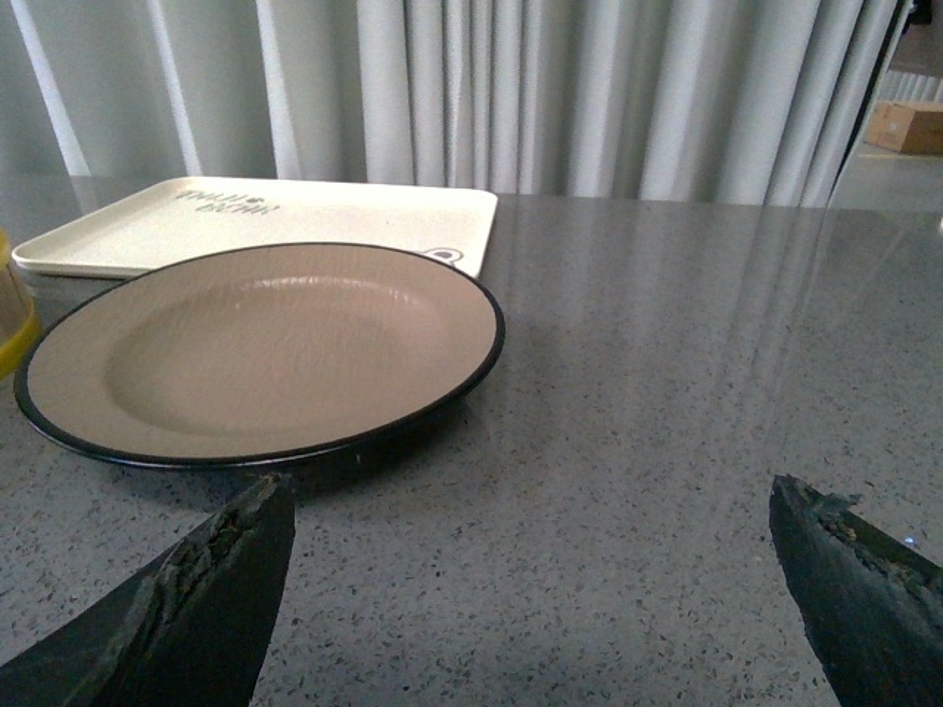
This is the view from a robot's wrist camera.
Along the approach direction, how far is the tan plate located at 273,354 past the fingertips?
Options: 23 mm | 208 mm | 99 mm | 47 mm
208 mm
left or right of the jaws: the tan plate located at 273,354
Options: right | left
left
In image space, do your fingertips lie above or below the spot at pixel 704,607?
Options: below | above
above
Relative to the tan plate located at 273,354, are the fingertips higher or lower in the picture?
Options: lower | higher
lower
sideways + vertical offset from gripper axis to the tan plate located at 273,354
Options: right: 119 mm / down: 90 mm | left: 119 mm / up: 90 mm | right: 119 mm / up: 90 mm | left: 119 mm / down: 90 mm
left: 119 mm / down: 90 mm
